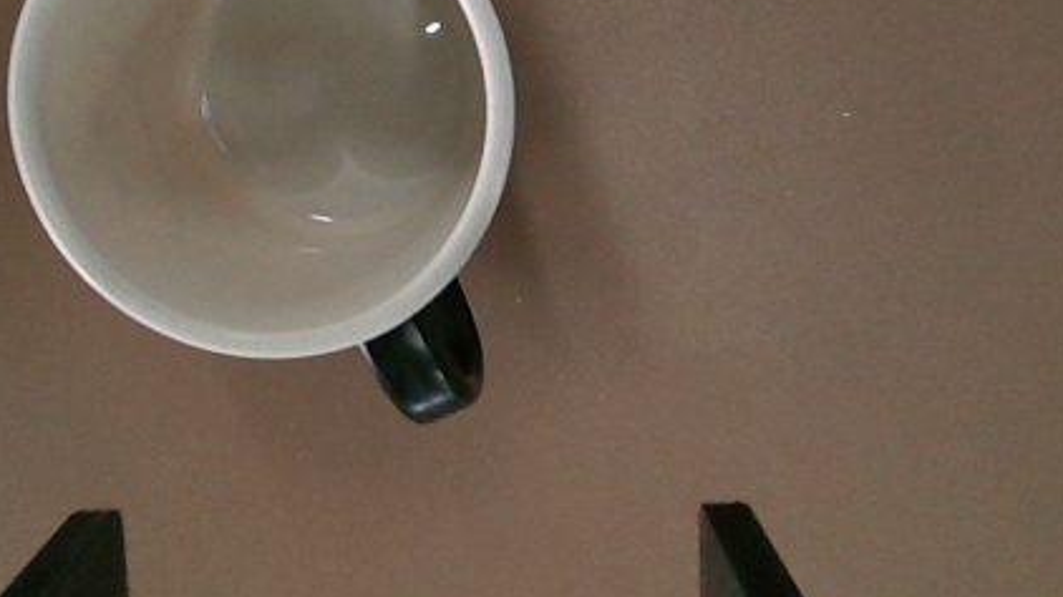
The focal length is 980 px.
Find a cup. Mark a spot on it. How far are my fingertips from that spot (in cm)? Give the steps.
Where the fingertips would meet: pixel (415, 520), depth ~ 16.4 cm
Cup: pixel (263, 71), depth ~ 26.5 cm
Ahead = object depth - fingertip depth = 26.5 - 16.4 = 10.1 cm
Right of the fingertips ~ -4.8 cm
Down from the fingertips ~ -8.5 cm
Total distance = sqrt(ahead**2 + right**2 + down**2) = sqrt(10.1**2 + (-4.8)**2 + (-8.5)**2) = 14.0 cm
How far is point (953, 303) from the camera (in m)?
0.268
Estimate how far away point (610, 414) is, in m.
0.275
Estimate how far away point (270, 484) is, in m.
0.281
